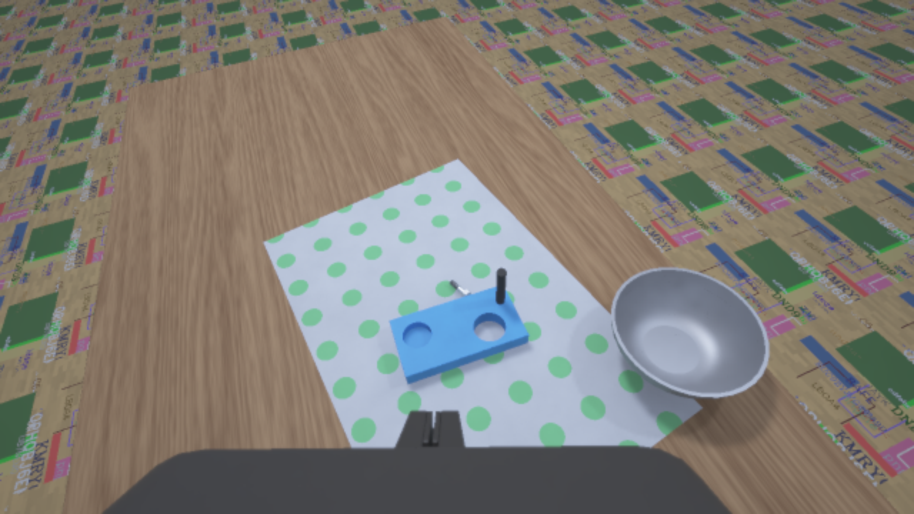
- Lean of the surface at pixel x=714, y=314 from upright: 36°
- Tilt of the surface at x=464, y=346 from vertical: 90°
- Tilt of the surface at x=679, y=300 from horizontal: 51°
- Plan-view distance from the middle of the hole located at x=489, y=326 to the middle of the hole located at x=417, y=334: 0.071 meters
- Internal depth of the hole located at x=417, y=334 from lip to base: 0.010 meters
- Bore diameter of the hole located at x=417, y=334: 0.029 meters
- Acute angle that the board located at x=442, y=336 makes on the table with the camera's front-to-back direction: 75°
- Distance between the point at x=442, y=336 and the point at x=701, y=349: 0.247 meters
